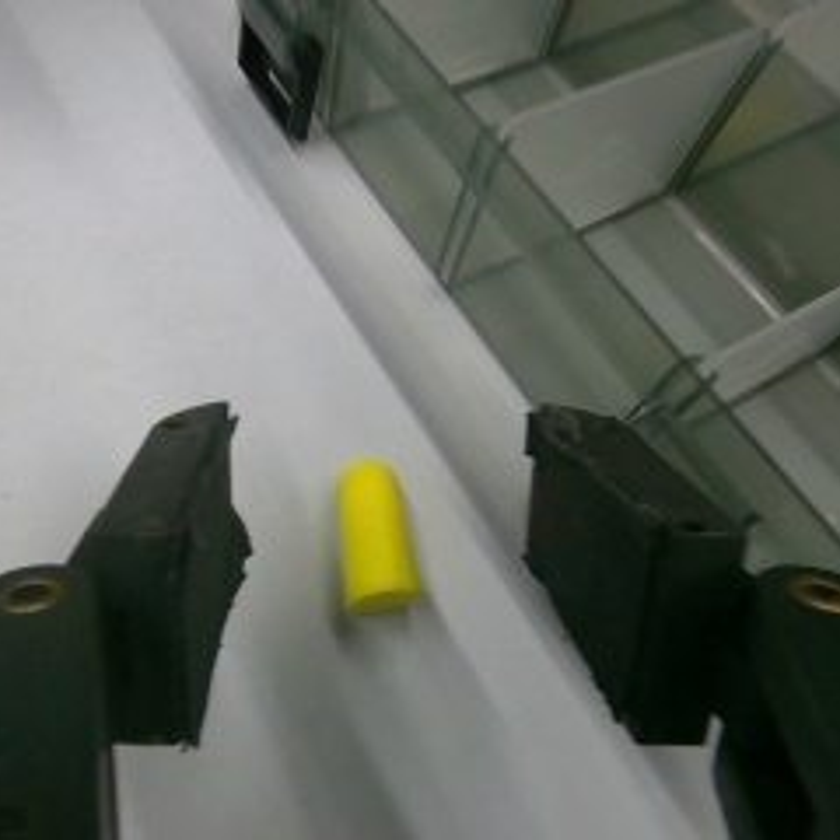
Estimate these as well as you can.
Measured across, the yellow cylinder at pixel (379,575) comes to 0.4 in.
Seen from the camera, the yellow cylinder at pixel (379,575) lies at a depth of 4.6 in.
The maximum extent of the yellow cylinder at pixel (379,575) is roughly 1.0 in.
